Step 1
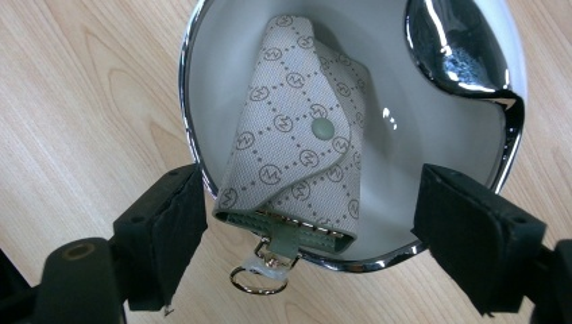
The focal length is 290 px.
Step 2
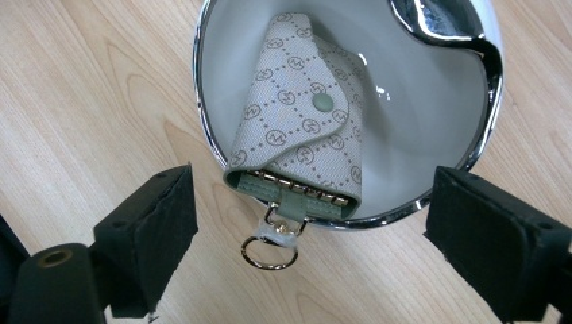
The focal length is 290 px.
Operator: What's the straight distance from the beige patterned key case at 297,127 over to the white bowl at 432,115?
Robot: about 65 mm
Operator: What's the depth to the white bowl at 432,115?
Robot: about 138 mm
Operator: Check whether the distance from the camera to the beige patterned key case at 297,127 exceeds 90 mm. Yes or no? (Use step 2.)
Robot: yes
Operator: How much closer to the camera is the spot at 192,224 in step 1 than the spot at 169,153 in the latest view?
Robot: 123 mm
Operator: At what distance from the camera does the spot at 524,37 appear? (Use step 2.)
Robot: about 222 mm
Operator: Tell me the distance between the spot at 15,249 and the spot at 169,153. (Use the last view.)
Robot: about 129 mm
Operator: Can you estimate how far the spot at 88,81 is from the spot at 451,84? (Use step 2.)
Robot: about 230 mm
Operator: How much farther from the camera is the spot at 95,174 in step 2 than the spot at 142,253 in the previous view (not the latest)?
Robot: 143 mm
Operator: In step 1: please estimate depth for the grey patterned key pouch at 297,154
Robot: about 120 mm
